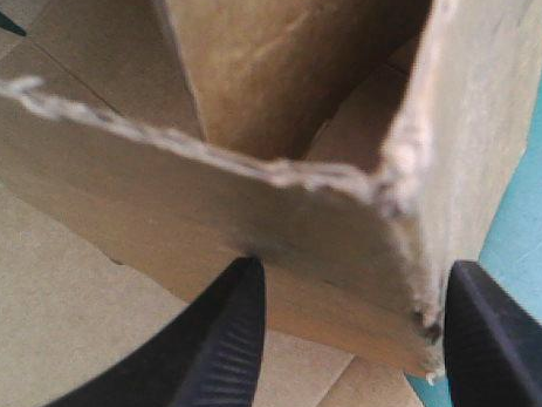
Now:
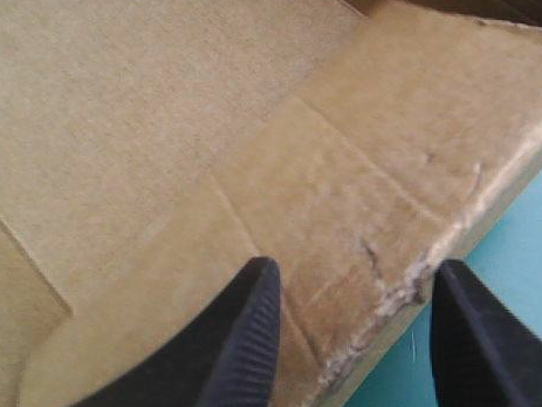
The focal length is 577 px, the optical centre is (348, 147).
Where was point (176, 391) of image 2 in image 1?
on the gripper
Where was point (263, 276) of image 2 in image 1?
on the gripper
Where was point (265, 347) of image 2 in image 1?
on the gripper
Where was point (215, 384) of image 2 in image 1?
on the gripper
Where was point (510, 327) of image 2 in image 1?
on the gripper
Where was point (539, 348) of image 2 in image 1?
on the gripper
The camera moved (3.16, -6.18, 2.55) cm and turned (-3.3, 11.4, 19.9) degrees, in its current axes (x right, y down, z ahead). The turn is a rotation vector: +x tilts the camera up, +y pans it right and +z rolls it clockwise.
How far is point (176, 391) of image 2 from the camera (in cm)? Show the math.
Same point in image 1: it moves with the camera, so can't triangulate
Depth by eye ~ 7.2 cm
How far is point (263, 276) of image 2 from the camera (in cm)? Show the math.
Same point in image 1: it moves with the camera, so can't triangulate
Depth by eye ~ 10.7 cm
